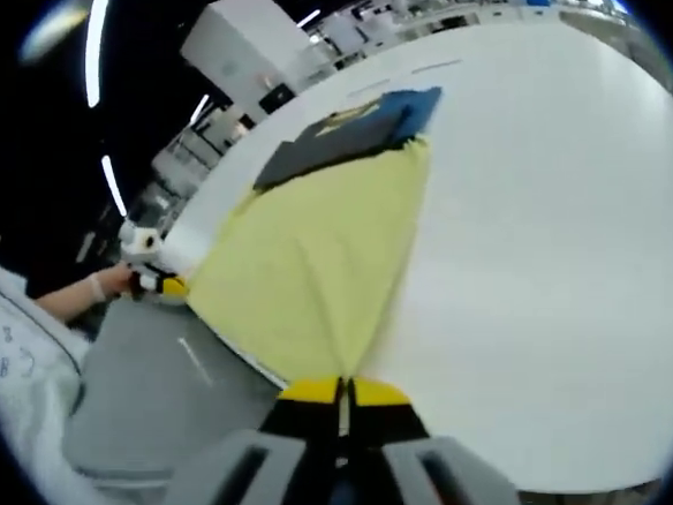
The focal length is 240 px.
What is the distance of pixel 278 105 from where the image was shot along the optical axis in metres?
2.398

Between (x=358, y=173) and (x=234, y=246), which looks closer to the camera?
(x=358, y=173)

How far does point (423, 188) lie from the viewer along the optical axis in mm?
182

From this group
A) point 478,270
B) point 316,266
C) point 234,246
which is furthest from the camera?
point 234,246

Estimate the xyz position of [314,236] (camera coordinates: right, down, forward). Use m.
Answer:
(-0.021, -0.014, 0.223)

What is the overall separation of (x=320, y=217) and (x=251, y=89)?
3.235m

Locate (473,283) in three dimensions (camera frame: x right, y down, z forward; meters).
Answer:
(0.076, 0.016, 0.119)

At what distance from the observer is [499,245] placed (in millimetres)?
120

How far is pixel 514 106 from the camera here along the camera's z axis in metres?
0.169

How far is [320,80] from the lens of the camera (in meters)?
2.445

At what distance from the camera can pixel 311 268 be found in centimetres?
19.9

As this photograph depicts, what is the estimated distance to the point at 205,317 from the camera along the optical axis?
0.268 meters

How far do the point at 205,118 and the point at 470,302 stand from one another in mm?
6403

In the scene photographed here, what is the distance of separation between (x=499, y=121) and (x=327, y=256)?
0.698ft

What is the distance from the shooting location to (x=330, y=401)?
0.083 m

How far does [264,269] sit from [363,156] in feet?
0.540

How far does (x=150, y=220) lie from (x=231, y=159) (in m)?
4.985

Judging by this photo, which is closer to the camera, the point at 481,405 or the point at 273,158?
the point at 481,405

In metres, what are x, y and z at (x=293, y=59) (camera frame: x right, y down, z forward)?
(-0.541, -2.382, 2.245)

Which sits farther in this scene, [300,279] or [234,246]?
[234,246]

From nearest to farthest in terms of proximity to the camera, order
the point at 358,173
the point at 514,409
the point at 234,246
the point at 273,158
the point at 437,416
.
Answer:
1. the point at 514,409
2. the point at 437,416
3. the point at 358,173
4. the point at 234,246
5. the point at 273,158

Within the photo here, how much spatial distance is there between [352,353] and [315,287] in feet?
0.212

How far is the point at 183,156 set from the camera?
4.801 meters
